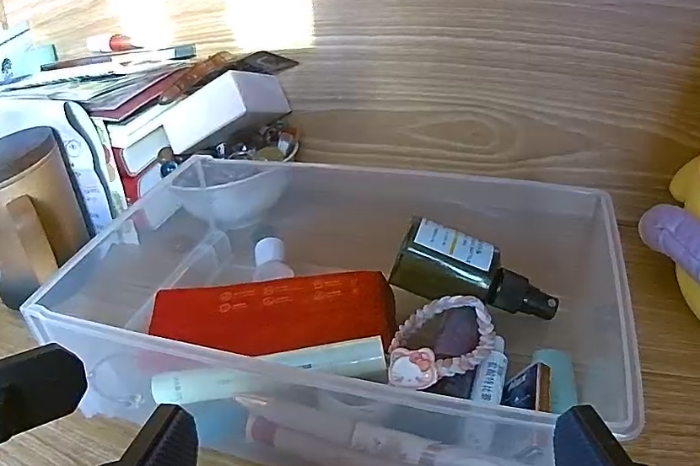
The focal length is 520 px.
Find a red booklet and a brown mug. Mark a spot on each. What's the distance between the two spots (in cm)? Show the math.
Red booklet: pixel (290, 313), depth: about 25.8 cm
Brown mug: pixel (13, 191), depth: about 27.2 cm
Difference across the image: about 20.1 cm
Depth difference = 27.2 - 25.8 = 1.4 cm
Total distance = sqrt(difference across the image^2 + depth difference^2) = sqrt(20.1^2 + 1.4^2) = 20.1 cm
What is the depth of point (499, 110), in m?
0.353
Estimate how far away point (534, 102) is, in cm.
34.1
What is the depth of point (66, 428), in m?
0.240
